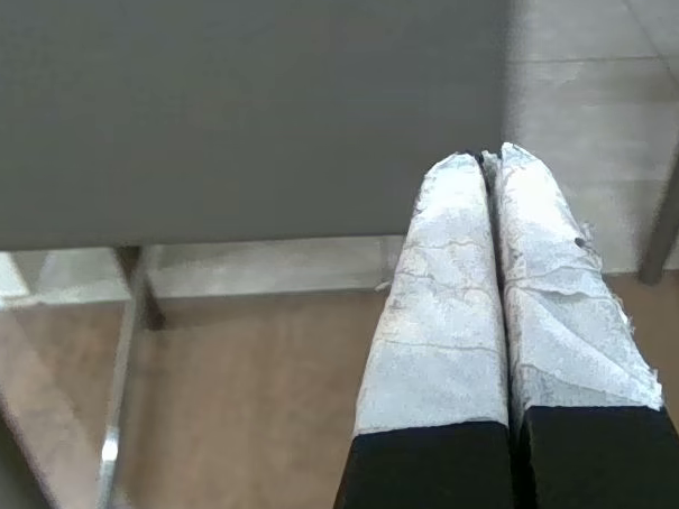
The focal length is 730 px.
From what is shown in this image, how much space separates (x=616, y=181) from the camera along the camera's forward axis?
118.5 cm

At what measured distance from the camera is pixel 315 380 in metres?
0.948

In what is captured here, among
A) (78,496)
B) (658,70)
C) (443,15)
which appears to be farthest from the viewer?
(658,70)

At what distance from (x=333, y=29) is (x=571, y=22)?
1.470m

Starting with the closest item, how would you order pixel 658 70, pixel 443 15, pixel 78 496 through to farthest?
1. pixel 443 15
2. pixel 78 496
3. pixel 658 70

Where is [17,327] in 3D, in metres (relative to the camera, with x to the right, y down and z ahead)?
(-0.429, 0.097, 1.038)

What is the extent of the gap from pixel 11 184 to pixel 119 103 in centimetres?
7.1

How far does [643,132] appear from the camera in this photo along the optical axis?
127.0 cm

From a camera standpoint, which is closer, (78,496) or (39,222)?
(39,222)

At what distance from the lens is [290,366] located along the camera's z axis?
0.964 m

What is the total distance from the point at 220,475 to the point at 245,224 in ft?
1.921

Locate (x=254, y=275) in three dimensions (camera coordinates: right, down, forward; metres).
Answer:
(-0.119, 0.028, 1.076)

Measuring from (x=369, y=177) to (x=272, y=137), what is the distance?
0.159ft

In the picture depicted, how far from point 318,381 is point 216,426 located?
0.438ft

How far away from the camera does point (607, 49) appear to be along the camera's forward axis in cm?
148.5

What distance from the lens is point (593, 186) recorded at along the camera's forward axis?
1176 mm

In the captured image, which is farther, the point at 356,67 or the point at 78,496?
the point at 78,496

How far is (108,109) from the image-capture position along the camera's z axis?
0.312 meters

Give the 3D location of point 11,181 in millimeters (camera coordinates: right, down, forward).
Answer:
(-144, -33, 339)

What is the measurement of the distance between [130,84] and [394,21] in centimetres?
11.0

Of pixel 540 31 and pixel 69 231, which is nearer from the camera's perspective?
pixel 69 231

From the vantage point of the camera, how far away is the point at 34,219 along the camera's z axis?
356mm

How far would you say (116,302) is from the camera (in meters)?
1.062
